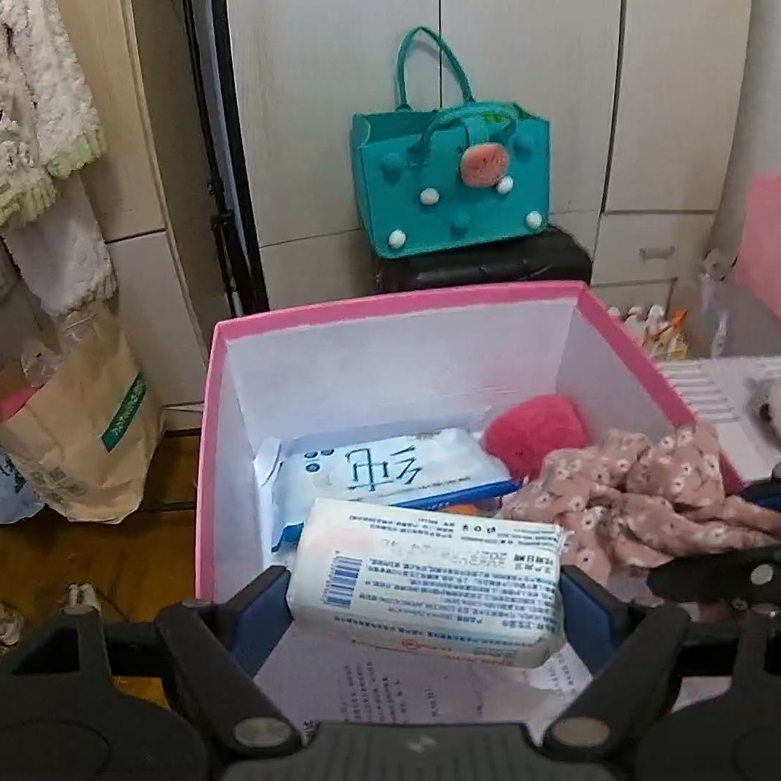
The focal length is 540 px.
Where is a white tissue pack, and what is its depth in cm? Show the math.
Position in the image: (379, 576)
Opposite edges: (294, 567), (559, 598)
Span in the image = sqrt((559 - 294)^2 + (598 - 567)^2) = 267 px
Physical span ≈ 7.5 cm
Distance from the camera = focal length * physical span / span in the image = 540 * 7.5 / 267 = 15.2 cm
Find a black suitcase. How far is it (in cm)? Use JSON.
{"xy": [550, 254], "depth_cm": 84.1}
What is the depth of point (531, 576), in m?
0.14
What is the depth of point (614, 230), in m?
1.07
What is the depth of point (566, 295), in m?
0.29
